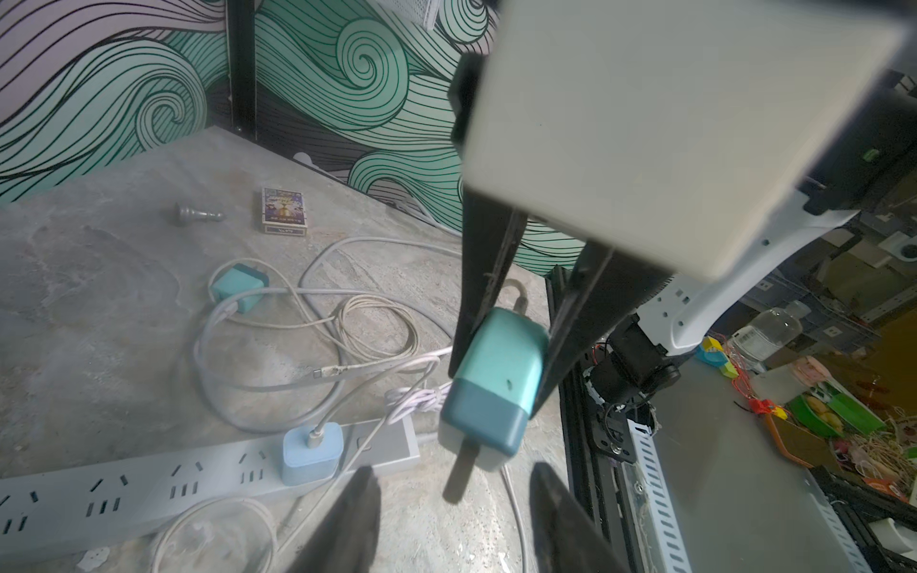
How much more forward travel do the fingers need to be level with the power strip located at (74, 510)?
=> 2.7 in
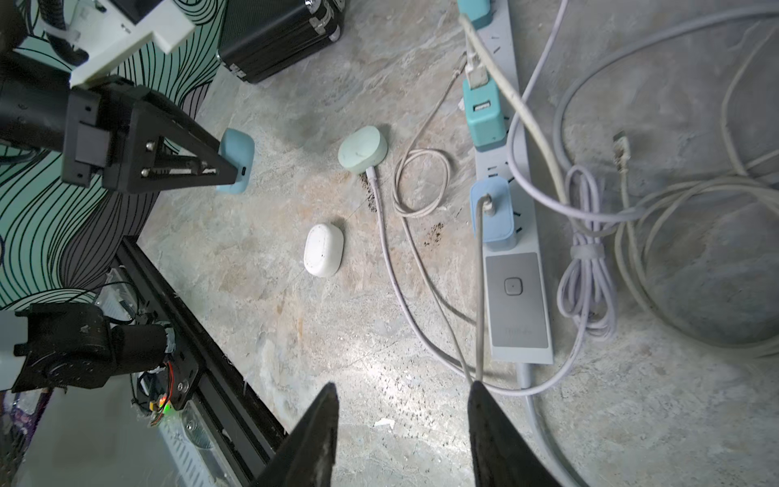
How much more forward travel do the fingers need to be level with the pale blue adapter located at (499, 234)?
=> 4.1 in
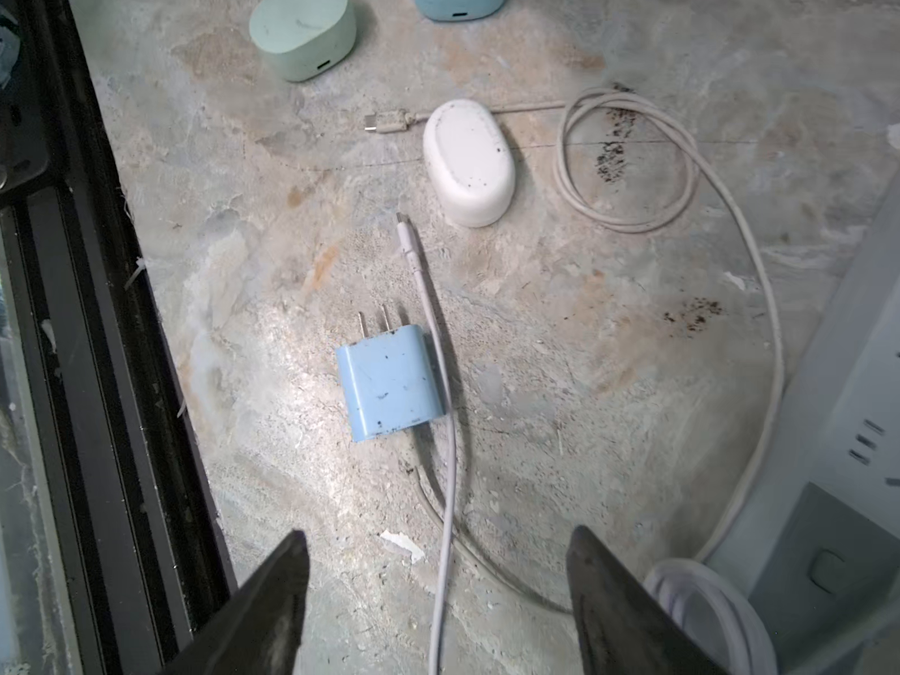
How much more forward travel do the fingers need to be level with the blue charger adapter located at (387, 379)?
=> 3.4 in
